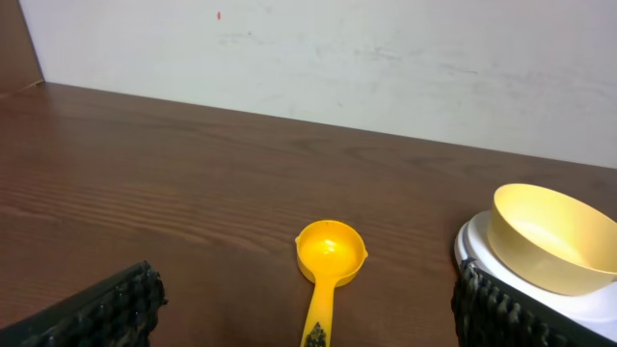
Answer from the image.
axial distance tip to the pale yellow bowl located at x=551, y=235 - 19.5 cm
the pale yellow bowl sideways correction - right: 25.4 cm
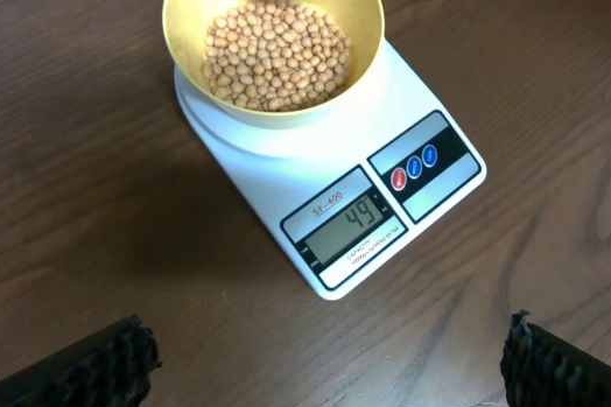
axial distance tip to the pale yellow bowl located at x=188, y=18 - 16.5 cm
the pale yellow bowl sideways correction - left: 8.1 cm
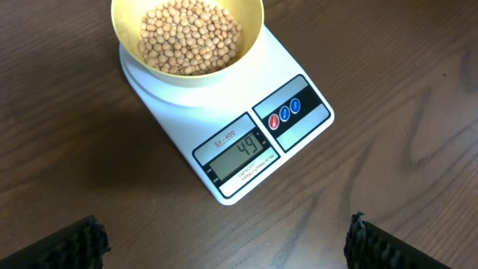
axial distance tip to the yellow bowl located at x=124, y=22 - 15.2 cm
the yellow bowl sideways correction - left: 8.2 cm
